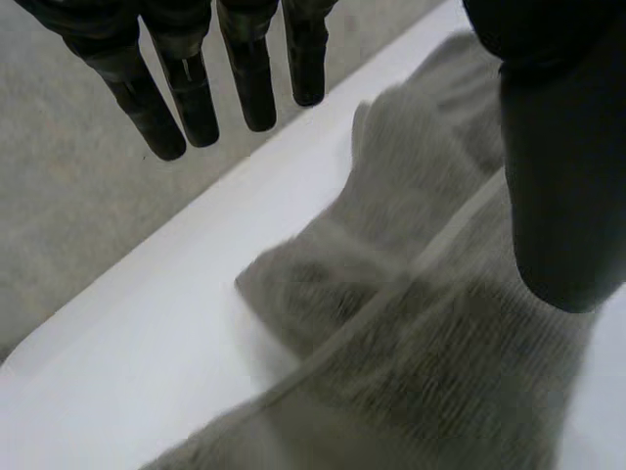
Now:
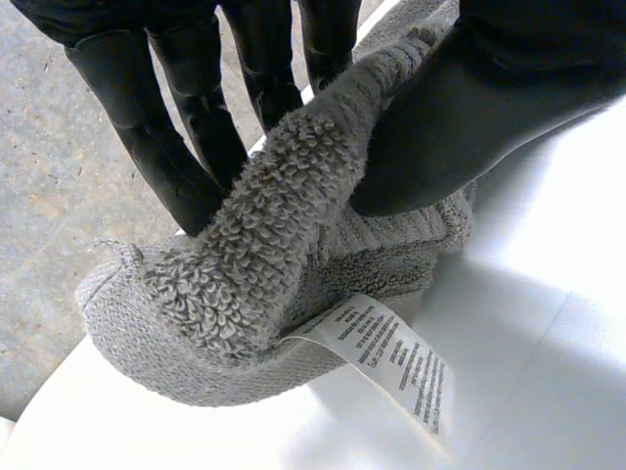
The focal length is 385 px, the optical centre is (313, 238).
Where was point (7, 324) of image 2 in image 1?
[6, 273]
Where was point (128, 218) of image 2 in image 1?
[134, 196]
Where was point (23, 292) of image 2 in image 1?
[27, 247]
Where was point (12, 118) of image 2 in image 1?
[43, 87]
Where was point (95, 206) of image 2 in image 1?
[105, 179]
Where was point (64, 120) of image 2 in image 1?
[91, 96]
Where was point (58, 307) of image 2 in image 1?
[55, 266]
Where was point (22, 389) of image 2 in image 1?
[9, 334]
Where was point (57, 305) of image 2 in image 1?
[55, 263]
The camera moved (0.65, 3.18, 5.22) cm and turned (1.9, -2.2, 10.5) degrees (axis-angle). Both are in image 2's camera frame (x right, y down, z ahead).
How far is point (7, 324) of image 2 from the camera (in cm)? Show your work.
In image 1: (6, 273)
Lens distortion: small
With the camera's turn undone = (6, 273) rotated by (-1.9, 2.2, -10.5) degrees = (40, 338)
Parallax in x = 40 − 7 = 33 px
Pixels from centre = 40 − 313 = -273 px
Depth = (focal length × move right − pixels from centre × move ahead) / parallax = (385 × 0.65 − (-273) × 5.22) / 33 = (250.25 − (-1425.06)) / 33 = 1675.31 / 33 = 50.8 cm
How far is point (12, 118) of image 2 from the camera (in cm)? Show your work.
In image 1: (43, 87)
Lens distortion: small
With the camera's turn undone = (43, 87) rotated by (-1.9, 2.2, -10.5) degrees = (46, 153)
Parallax in y = 153 − 118 = 35 px
Pixels from centre = 153 − 238 = -85 px
Depth = (focal length × move down − pixels from centre × move ahead) / parallax = (385 × 3.18 − (-85) × 5.22) / 35 = (1224.3 − (-443.7)) / 35 = 1668 / 35 = 47.7 cm
